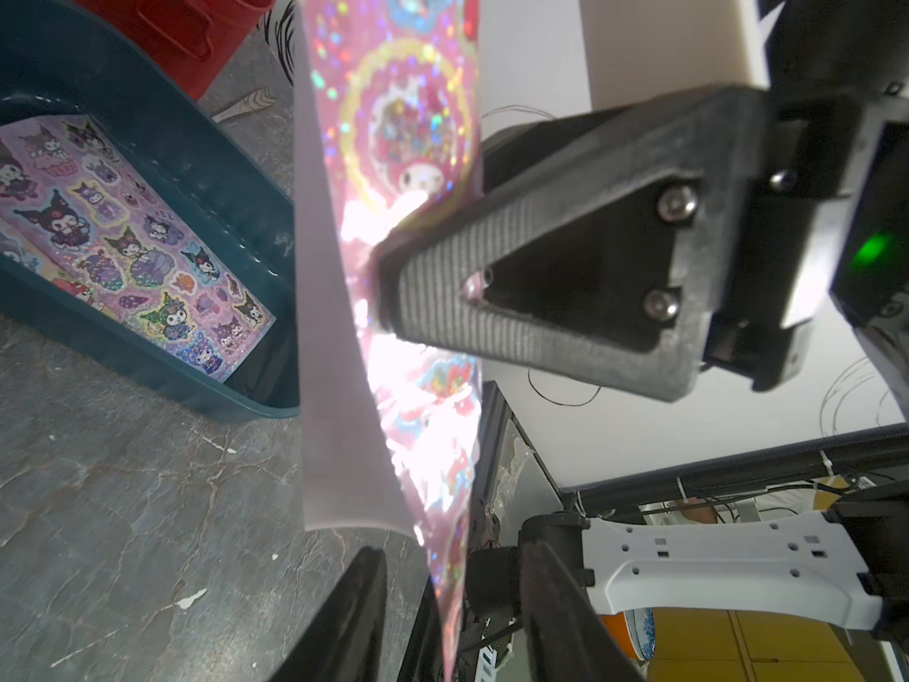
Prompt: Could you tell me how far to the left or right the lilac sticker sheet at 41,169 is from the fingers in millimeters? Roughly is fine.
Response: left 242

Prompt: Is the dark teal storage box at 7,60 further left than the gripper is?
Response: yes

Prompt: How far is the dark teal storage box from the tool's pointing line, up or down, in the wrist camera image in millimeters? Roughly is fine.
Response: up 125

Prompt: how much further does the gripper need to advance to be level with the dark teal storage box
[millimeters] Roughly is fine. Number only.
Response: 191

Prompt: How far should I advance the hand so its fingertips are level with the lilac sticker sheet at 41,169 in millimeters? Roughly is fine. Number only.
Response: 182

